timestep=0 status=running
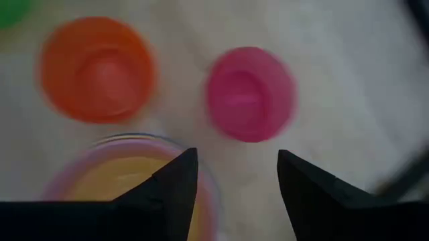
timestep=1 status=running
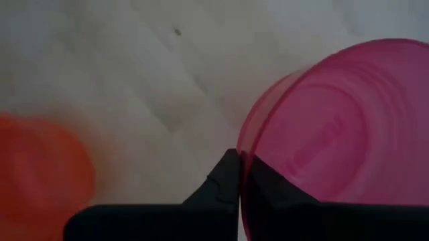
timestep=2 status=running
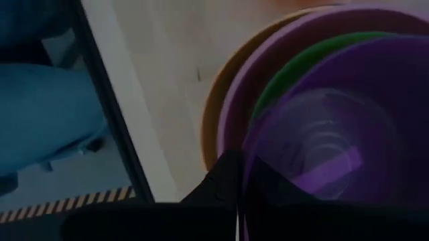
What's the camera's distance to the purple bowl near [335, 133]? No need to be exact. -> 124 millimeters
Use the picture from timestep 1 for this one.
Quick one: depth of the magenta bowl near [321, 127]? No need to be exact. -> 145 millimeters
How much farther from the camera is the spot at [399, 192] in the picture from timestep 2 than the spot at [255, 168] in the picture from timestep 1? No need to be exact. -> 43 millimeters
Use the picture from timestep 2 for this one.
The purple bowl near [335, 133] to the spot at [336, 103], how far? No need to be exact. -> 18 millimeters
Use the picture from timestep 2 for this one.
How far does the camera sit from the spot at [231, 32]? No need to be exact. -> 208 millimeters
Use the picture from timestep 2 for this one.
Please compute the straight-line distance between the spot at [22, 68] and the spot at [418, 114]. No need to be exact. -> 512 millimeters
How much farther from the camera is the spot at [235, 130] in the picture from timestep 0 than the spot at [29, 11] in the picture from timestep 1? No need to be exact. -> 136 millimeters
